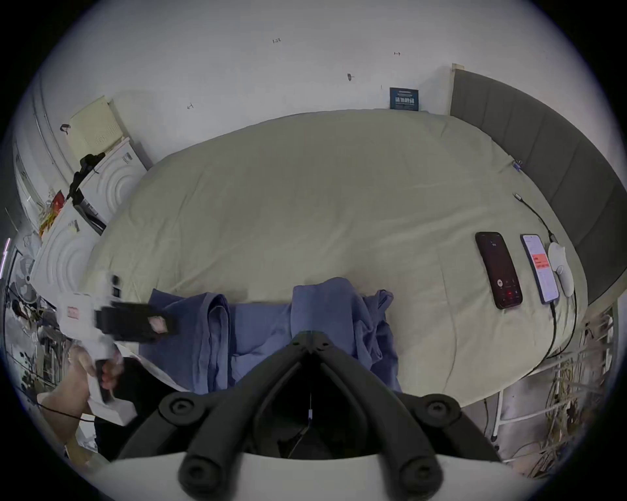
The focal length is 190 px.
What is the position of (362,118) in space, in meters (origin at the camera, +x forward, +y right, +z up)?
(0.657, 0.215, 0.578)

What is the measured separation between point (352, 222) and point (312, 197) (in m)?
0.106

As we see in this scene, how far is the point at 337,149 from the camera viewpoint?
48.4cm

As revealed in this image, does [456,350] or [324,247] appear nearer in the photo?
[456,350]

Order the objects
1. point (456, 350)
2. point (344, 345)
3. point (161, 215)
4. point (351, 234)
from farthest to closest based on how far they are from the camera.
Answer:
point (161, 215) > point (351, 234) > point (456, 350) > point (344, 345)

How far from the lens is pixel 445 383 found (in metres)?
0.160

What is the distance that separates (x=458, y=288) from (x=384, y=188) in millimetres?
244

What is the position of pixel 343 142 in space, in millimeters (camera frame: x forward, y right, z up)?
(511, 94, 339)

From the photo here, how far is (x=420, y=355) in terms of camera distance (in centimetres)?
19.2

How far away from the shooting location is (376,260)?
0.278m

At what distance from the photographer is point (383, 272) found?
26.5cm

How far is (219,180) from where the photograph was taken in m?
0.500

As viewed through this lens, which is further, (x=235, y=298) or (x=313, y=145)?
(x=313, y=145)

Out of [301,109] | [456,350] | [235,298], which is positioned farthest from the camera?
[301,109]

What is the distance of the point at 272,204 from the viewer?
38.5 cm

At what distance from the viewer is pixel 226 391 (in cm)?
4.7

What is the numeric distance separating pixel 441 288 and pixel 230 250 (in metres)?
0.370

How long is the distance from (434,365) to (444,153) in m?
0.551

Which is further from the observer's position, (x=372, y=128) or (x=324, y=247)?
(x=372, y=128)

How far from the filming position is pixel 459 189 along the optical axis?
0.328m

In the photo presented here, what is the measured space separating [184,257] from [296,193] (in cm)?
28.7

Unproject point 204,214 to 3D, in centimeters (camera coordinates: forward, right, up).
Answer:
(41.3, -27.6, 9.3)

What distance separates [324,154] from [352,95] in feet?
2.245
